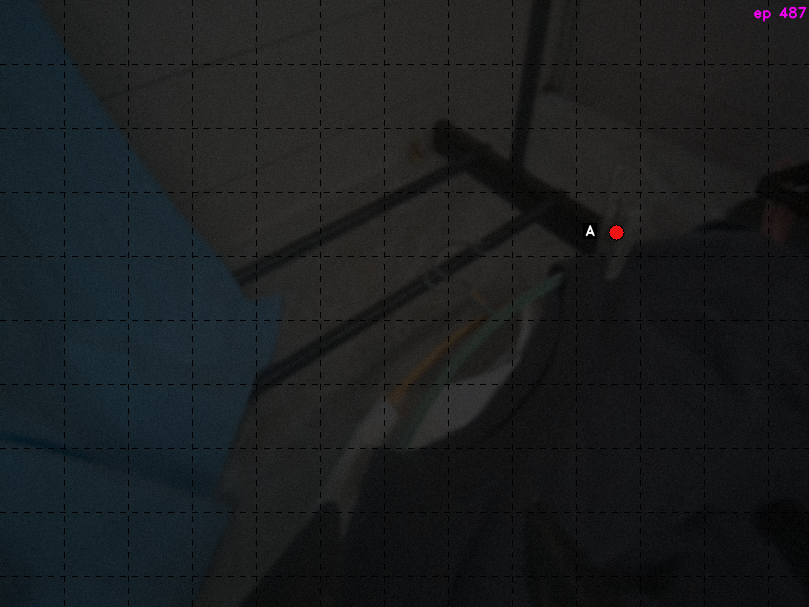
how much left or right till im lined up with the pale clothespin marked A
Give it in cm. 13.0 cm to the right
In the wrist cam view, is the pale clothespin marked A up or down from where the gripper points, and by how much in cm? 3.0 cm up
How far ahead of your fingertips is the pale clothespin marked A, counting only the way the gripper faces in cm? 17.9 cm
